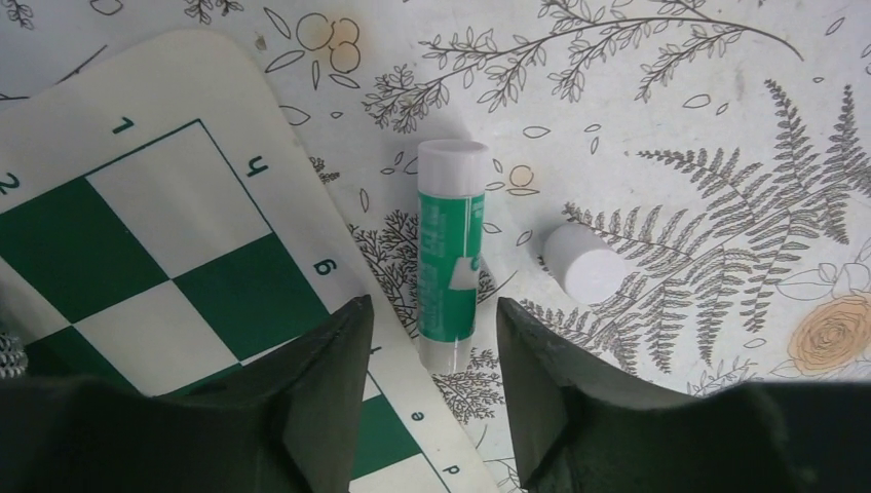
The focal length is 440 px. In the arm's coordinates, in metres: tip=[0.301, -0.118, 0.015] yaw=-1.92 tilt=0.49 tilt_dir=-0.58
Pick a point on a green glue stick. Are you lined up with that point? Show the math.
Green glue stick: pixel (453, 248)
Spot straight below the gripper: (431, 306)
Error right in the picture ≈ 0.004 m
Error up in the picture ≈ 0.026 m
Picture right, in the arm's axes = (cos(yaw), sin(yaw)) = (cos(-1.92), sin(-1.92)) = (-0.342, -0.940)
Picture up, in the arm's axes = (-sin(yaw), cos(yaw)) = (0.940, -0.342)
Move = error right × picture right + error up × picture up = 0.004 × (-0.342, -0.940) + 0.026 × (0.940, -0.342) = (0.023, -0.013) m
New position = tip + move = (0.301, -0.118) + (0.023, -0.013) = (0.324, -0.131) m
Distance to move = √(0.023² + (-0.013)²) = 0.026 m
Lined up (within 0.02 m)? 0.026 ≥ 0.02, so no
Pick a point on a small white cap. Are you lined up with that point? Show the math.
Small white cap: pixel (584, 262)
Spot straight below the gripper: (431, 306)
Error right in the picture ≈ 0.045 m
Error up in the picture ≈ 0.021 m
Picture right, in the arm's axes = (cos(yaw), sin(yaw)) = (cos(-1.92), sin(-1.92)) = (-0.342, -0.940)
Picture up, in the arm's axes = (-sin(yaw), cos(yaw)) = (0.940, -0.342)
Move = error right × picture right + error up × picture up = 0.045 × (-0.342, -0.940) + 0.021 × (0.940, -0.342) = (0.004, -0.049) m
New position = tip + move = (0.301, -0.118) + (0.004, -0.049) = (0.305, -0.167) m
Distance to move = √(0.004² + (-0.049)²) = 0.049 m
Lined up (within 0.02 m)? 0.049 ≥ 0.02, so no
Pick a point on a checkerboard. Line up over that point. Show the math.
Checkerboard: pixel (155, 236)
Spot straight below the gripper: (431, 306)
Error right in the picture ≈ -0.084 m
Error up in the picture ≈ 0.027 m
Picture right, in the arm's axes = (cos(yaw), sin(yaw)) = (cos(-1.92), sin(-1.92)) = (-0.342, -0.940)
Picture up, in the arm's axes = (-sin(yaw), cos(yaw)) = (0.940, -0.342)
Move = error right × picture right + error up × picture up = -0.084 × (-0.342, -0.940) + 0.027 × (0.940, -0.342) = (0.054, 0.070) m
New position = tip + move = (0.301, -0.118) + (0.054, 0.070) = (0.355, -0.048) m
Distance to move = √(0.054² + 0.070²) = 0.088 m
Lined up already (within 0.02 m)? 0.088 ≥ 0.02, so no
